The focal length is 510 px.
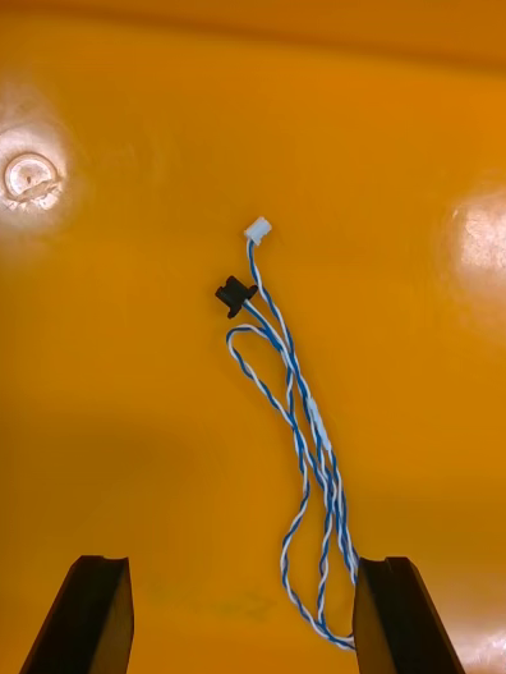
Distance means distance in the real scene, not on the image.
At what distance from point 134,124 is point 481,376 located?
0.490 feet

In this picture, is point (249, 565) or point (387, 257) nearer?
point (387, 257)

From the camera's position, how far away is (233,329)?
177 mm

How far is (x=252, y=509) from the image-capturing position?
19.1 cm

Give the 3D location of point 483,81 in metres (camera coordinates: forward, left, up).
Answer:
(0.165, -0.076, 0.085)

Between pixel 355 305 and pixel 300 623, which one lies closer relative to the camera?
pixel 355 305

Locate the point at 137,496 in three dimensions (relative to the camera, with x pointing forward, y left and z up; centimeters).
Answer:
(19.1, 4.4, -6.0)

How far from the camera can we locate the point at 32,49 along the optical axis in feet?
0.544

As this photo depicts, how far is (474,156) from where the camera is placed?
0.168m

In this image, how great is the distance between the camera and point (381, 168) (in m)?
0.170

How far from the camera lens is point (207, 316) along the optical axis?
17.9 centimetres

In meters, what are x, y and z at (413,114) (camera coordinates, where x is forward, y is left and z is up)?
(0.167, -0.053, 0.074)

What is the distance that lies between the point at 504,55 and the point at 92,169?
140mm

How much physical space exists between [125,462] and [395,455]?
0.100 meters

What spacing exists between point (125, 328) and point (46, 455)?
5.9 cm

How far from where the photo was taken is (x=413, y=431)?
0.184 meters

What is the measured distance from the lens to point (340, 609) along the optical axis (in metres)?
0.196

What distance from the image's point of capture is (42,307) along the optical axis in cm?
18.0

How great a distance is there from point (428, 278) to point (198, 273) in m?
0.080

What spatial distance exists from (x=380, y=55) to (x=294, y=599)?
198mm
